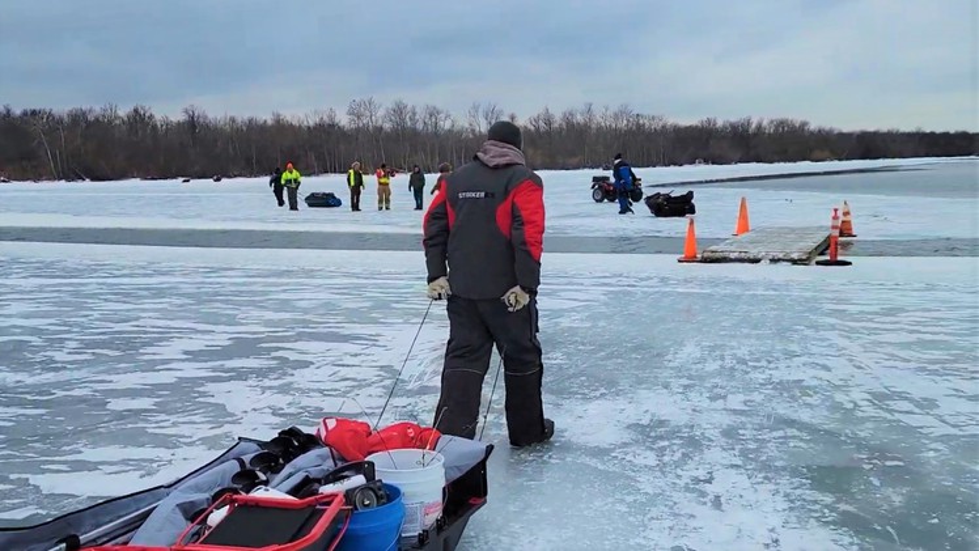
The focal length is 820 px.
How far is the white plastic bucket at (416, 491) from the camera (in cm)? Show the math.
Opposite edges: (404, 448), (404, 537)
Real size ≈ 30.5 cm
Apparent size = 537 - 448 = 89 px
Distance from the camera = focal length × real size / apparent size = 820 × 30.5 / 89 = 281.0 cm
